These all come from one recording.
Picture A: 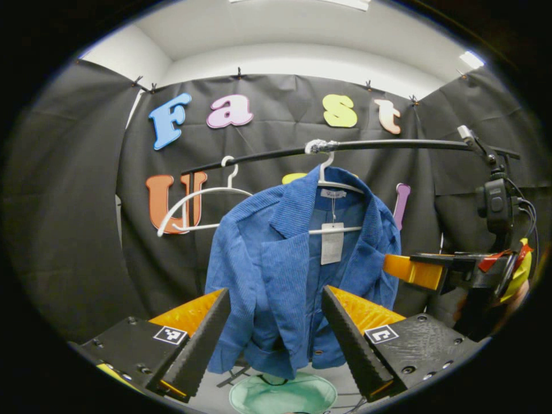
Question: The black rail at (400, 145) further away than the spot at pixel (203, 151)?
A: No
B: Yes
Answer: A: No

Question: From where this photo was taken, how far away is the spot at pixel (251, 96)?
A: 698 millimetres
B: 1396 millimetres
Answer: A: 698 millimetres

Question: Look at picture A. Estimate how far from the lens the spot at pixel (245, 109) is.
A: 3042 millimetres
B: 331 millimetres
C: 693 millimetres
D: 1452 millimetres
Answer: C: 693 millimetres

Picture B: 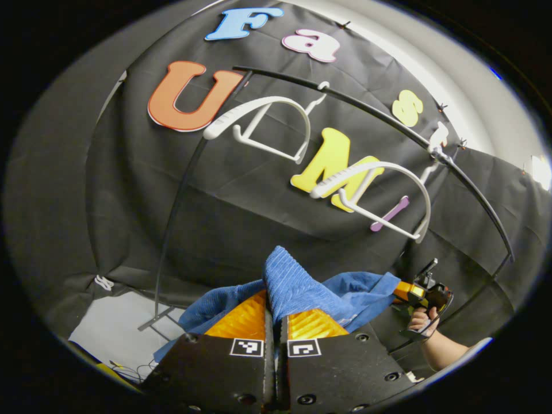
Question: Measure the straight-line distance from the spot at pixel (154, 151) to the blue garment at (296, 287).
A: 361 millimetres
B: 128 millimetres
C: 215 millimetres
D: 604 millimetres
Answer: D: 604 millimetres

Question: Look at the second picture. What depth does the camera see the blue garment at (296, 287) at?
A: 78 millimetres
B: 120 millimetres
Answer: B: 120 millimetres

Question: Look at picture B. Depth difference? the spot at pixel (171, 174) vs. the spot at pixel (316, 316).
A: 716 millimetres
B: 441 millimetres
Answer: B: 441 millimetres

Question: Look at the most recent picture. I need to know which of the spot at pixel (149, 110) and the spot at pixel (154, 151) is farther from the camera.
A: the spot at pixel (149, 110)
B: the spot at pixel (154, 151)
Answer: B: the spot at pixel (154, 151)

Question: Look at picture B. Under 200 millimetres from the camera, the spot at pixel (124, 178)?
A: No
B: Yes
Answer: A: No

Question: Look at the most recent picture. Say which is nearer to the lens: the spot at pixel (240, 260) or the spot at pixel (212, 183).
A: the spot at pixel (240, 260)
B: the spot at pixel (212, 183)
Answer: B: the spot at pixel (212, 183)

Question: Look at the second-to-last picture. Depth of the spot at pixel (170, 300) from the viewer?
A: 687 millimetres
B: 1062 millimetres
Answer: A: 687 millimetres

